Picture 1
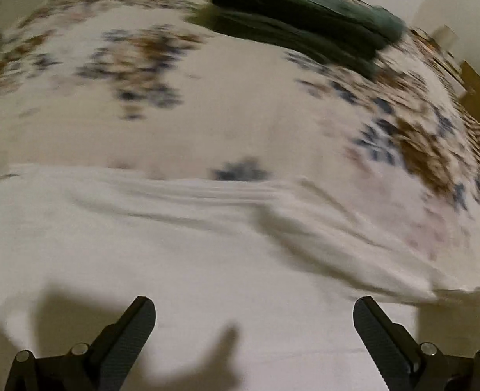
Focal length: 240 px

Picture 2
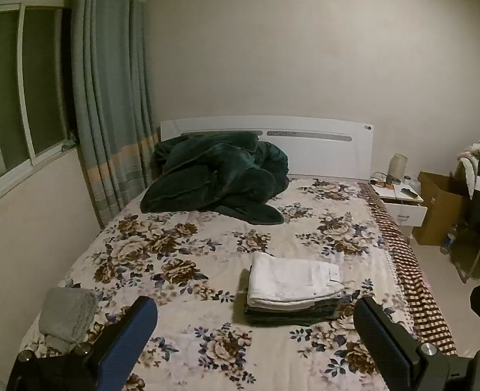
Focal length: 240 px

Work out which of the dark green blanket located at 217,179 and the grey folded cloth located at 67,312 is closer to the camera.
The grey folded cloth.

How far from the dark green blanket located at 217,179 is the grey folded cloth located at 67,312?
102.7 cm.

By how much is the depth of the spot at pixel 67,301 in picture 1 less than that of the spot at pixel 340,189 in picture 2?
148.7 cm.

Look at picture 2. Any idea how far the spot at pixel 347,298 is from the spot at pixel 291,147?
134.6 cm.

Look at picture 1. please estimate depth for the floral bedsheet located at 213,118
28.4 cm.

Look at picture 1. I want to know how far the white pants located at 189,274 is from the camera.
22.0 cm.

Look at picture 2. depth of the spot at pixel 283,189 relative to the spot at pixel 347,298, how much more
88.9 cm.

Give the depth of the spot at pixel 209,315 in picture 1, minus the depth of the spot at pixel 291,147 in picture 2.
-167.7 cm.

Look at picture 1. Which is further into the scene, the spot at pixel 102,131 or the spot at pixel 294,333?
The spot at pixel 102,131.

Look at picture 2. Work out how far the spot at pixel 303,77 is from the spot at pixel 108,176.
160.5 cm.

